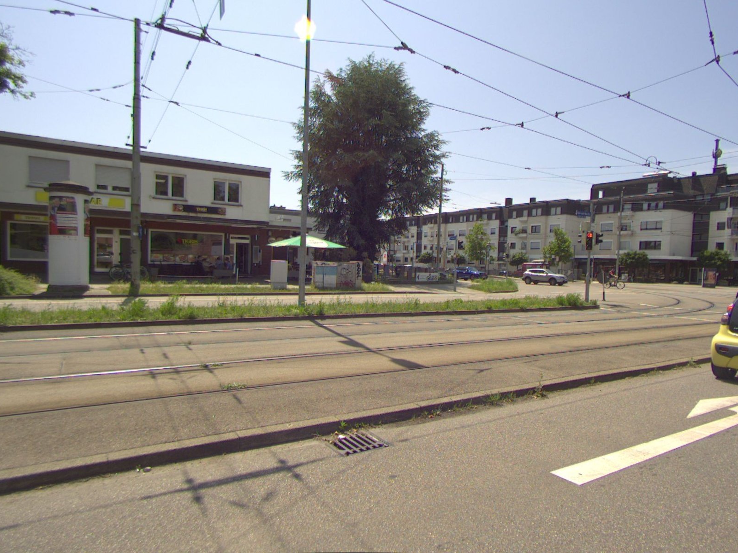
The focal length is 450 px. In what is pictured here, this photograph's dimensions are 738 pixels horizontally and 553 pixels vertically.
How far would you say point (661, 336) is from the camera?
34.8ft

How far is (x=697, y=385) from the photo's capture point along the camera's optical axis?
6523 mm

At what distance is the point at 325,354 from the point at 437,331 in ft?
11.6

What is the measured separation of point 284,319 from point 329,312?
154 cm

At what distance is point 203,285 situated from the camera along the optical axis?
20761 millimetres

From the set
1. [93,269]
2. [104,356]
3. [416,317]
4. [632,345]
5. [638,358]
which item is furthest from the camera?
[93,269]

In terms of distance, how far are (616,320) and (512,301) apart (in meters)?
3.58

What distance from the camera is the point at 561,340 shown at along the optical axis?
9531 millimetres

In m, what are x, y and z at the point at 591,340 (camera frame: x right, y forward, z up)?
(4.68, 9.71, -1.30)

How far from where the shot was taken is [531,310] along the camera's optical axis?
15.4m

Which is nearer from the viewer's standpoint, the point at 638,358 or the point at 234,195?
the point at 638,358

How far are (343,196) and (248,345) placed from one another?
31360 millimetres

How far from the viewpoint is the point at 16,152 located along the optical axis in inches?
860

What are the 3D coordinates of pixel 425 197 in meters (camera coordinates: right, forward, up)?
(4.98, 40.68, 6.81)

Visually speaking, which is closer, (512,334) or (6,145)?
(512,334)

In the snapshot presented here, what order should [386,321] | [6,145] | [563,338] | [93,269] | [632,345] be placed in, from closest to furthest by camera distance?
1. [632,345]
2. [563,338]
3. [386,321]
4. [6,145]
5. [93,269]

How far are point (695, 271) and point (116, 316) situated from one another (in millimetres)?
78858

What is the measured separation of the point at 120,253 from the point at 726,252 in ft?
240

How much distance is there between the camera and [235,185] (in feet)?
105

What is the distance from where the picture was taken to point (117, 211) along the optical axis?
79.9 feet

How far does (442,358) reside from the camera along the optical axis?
287 inches

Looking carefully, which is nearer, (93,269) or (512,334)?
(512,334)

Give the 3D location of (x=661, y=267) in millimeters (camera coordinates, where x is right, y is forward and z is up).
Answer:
(41586, 66037, 1288)
